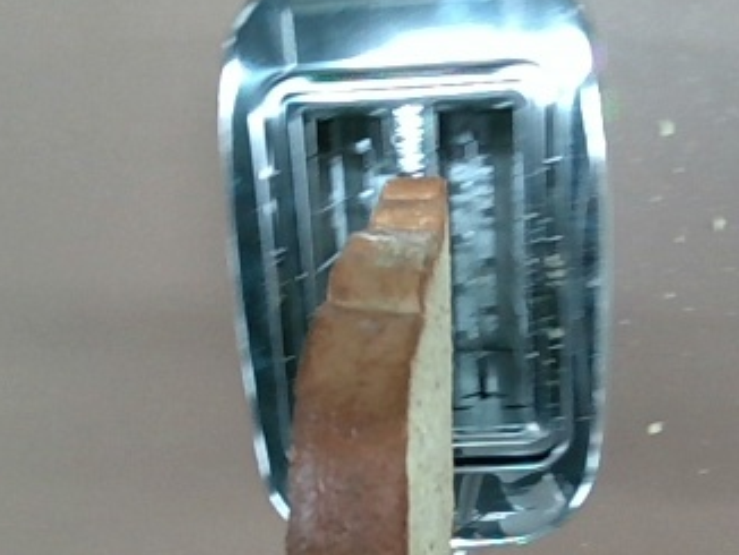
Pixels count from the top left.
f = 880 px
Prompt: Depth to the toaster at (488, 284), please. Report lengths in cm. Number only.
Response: 36.5

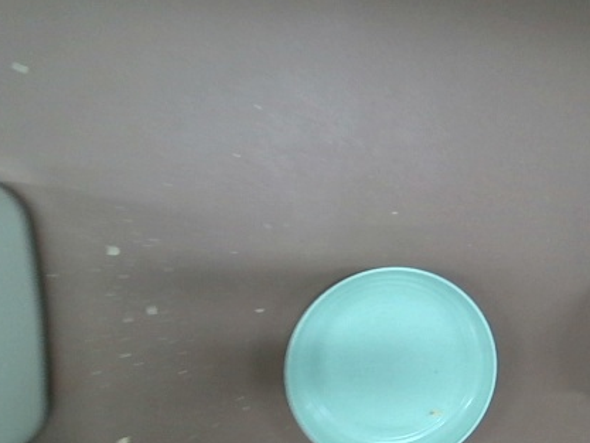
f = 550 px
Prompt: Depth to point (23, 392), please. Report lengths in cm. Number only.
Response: 47.4

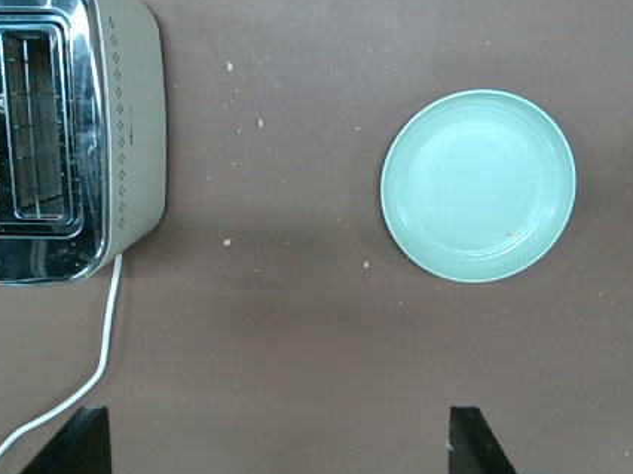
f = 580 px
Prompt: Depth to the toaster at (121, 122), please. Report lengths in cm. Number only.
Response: 44.8

